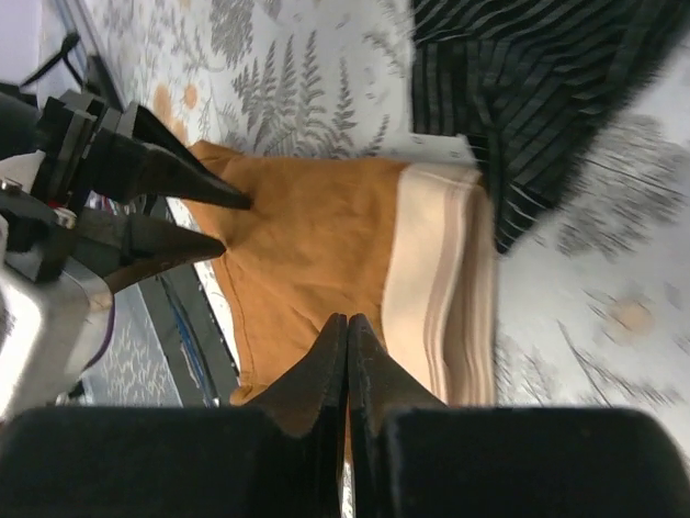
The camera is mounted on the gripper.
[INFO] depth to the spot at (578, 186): 16.5 cm.
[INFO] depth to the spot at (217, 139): 34.5 cm.
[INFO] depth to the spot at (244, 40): 30.4 cm.
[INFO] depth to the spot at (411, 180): 20.2 cm.
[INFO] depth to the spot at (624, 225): 15.5 cm.
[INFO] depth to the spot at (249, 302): 32.6 cm.
